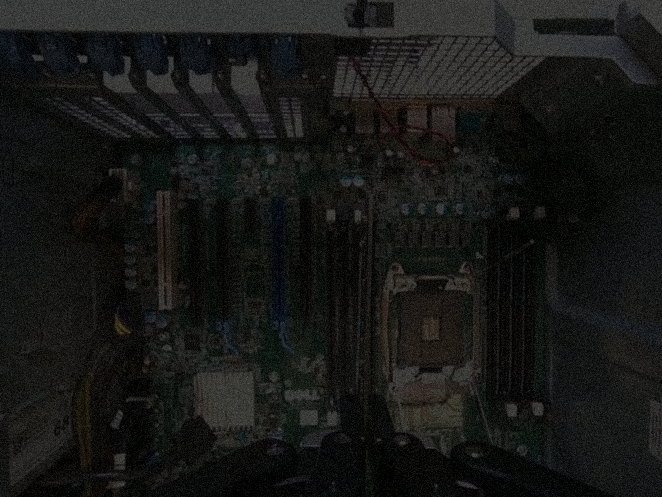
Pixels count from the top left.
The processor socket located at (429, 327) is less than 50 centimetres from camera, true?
yes
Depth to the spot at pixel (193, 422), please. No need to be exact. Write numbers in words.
twenty-seven centimetres
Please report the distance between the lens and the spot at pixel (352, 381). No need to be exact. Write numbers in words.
thirty-one centimetres
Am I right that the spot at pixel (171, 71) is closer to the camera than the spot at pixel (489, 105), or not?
yes
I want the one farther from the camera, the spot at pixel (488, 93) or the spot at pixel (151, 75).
the spot at pixel (488, 93)
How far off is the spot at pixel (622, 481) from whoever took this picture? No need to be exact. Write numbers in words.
twenty-four centimetres
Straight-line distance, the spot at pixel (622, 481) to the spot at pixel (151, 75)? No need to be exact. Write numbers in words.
thirty-four centimetres
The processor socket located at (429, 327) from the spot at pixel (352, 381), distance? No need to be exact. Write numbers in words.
seven centimetres
